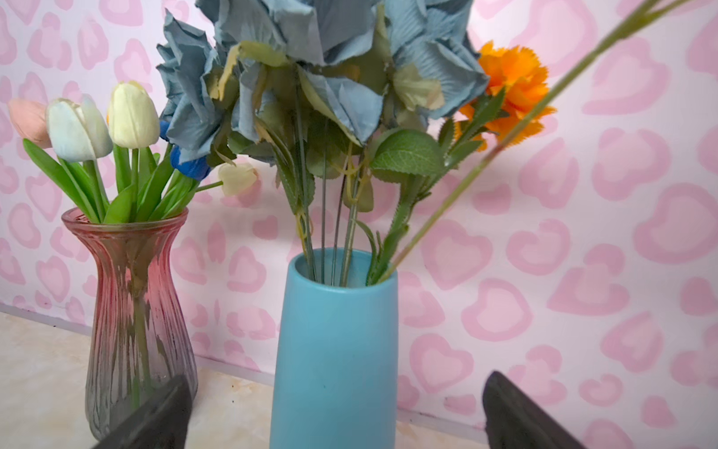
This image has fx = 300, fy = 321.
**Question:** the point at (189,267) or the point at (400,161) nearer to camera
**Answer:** The point at (400,161).

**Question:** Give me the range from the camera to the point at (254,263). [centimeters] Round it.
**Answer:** 39 centimeters.

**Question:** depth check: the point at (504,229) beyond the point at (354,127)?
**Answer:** Yep.

